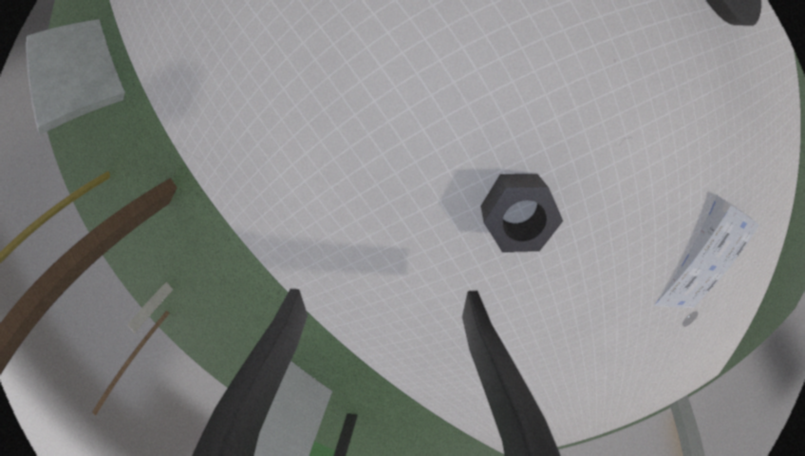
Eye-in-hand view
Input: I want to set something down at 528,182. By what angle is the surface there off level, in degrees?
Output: 89°
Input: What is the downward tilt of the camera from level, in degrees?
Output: 57°
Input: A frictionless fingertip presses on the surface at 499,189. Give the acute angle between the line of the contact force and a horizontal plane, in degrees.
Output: 1°
